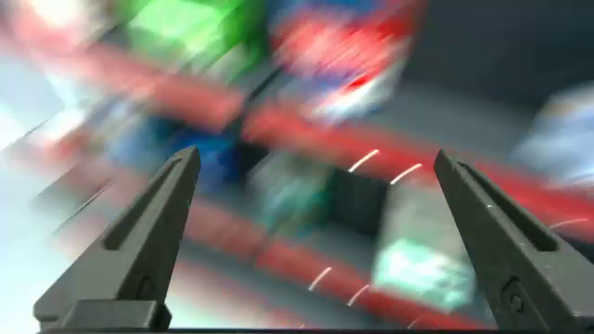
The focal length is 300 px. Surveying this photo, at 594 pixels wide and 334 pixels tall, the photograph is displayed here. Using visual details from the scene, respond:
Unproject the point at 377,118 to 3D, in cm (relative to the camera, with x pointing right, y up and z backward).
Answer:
(11.4, 7.9, -43.9)

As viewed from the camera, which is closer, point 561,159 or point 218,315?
point 561,159

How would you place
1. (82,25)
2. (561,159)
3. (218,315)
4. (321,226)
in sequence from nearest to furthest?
1. (561,159)
2. (82,25)
3. (321,226)
4. (218,315)

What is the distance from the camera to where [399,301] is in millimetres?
671

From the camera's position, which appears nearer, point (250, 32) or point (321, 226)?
point (250, 32)

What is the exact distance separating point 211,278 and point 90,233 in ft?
1.794

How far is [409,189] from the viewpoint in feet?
2.329

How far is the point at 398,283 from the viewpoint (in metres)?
0.656

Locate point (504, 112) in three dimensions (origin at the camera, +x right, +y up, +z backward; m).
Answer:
(0.313, 0.092, -0.462)

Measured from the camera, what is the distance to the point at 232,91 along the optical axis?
0.472 metres

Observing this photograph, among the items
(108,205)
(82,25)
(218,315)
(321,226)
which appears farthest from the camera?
(108,205)

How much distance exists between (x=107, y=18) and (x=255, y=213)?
1.716 ft

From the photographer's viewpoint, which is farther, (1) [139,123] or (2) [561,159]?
(1) [139,123]

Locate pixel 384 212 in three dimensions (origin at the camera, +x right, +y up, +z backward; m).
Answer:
(0.225, -0.103, -0.793)

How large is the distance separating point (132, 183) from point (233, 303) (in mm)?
493

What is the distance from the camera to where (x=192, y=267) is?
1033mm

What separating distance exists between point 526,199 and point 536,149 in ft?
0.256

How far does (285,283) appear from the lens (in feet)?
3.352

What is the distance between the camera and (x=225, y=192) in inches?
33.23

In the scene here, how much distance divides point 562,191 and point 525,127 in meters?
0.117

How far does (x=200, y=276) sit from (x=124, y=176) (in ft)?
1.339

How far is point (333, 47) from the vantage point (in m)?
0.376

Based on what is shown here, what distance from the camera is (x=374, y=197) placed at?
0.822 metres
